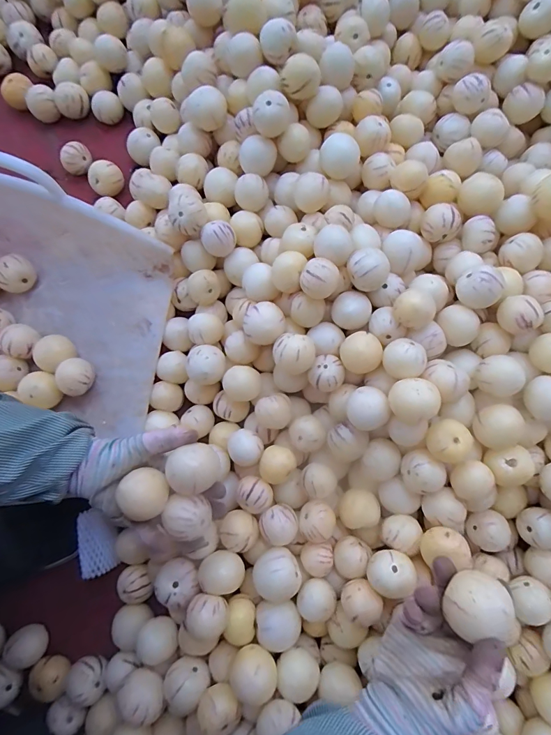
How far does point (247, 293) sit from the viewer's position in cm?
52.7

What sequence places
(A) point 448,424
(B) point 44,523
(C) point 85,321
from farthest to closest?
1. (C) point 85,321
2. (B) point 44,523
3. (A) point 448,424

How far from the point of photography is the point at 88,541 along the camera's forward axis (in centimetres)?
49.4

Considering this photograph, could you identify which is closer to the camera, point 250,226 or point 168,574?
point 168,574

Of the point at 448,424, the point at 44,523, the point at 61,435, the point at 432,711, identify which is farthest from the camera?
the point at 44,523

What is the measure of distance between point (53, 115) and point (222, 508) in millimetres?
739

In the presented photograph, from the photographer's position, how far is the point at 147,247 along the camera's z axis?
1.778 feet

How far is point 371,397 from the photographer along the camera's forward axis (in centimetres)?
44.8

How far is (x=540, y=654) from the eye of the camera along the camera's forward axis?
45.5 cm

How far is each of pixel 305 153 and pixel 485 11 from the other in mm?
374

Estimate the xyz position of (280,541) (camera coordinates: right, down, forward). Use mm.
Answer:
(5, 208, 467)

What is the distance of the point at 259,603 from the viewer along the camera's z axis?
469 mm

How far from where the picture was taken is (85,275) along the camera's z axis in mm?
594

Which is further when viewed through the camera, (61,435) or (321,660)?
(321,660)

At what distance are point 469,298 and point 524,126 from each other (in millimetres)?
360

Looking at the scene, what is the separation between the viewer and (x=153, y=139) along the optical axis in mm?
629

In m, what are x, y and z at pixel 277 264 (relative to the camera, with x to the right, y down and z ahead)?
(0.003, -0.127, 0.482)

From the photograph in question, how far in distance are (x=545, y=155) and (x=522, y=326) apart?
28.8cm

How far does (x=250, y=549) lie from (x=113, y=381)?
29.0 centimetres

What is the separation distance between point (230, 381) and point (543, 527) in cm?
41.2

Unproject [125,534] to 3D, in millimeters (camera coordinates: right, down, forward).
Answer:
(-197, 219, 511)

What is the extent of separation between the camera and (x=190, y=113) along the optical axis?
0.573 m

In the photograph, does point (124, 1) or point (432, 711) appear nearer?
point (432, 711)
